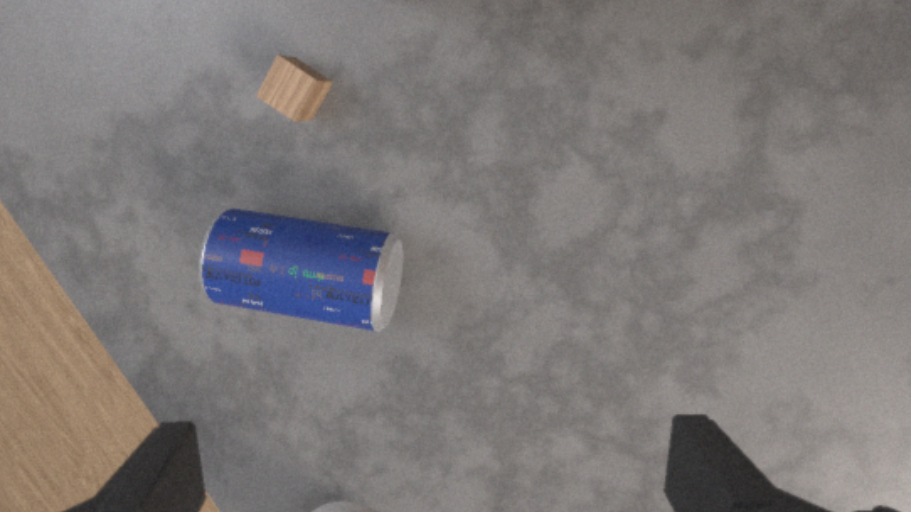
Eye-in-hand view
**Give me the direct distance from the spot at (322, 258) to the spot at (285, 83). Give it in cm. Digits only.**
11.5

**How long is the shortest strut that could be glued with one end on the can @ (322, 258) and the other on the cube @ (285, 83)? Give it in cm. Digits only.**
6.3

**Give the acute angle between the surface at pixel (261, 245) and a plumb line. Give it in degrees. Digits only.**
53

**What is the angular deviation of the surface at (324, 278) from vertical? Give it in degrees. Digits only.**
79

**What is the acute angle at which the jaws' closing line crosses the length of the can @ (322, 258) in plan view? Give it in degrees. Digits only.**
7

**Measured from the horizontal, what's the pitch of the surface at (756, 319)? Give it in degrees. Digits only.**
0

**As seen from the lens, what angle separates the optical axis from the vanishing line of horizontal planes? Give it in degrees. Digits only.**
74

